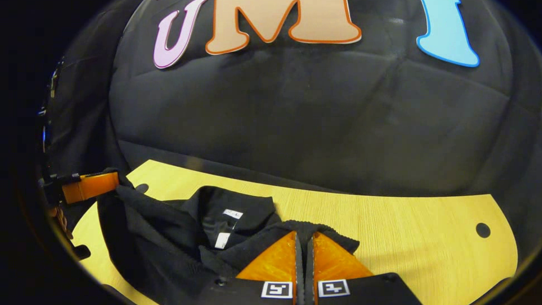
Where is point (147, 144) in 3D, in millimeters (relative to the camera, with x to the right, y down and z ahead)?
(-504, -47, 625)

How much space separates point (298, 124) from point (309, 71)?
0.418 feet

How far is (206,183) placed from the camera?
1.387ft

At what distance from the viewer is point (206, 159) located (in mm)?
519

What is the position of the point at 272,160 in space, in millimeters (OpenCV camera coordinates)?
(4, 22, 437)

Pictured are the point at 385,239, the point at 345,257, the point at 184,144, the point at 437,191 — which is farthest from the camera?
the point at 184,144

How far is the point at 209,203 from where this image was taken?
33.5cm

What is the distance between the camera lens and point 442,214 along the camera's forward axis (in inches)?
8.99

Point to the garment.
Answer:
(169, 237)

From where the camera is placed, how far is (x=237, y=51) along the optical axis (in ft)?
1.175

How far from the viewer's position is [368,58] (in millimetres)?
272

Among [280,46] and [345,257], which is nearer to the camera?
[345,257]

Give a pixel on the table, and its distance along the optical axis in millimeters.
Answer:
(420,243), 187 millimeters

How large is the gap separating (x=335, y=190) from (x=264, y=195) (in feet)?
0.539

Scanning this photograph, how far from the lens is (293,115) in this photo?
37.6 centimetres

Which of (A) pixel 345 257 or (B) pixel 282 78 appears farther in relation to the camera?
(B) pixel 282 78

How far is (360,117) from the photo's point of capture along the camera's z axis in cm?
32.2

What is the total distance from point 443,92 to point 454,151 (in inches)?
5.76

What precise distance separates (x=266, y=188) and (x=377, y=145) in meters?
0.255
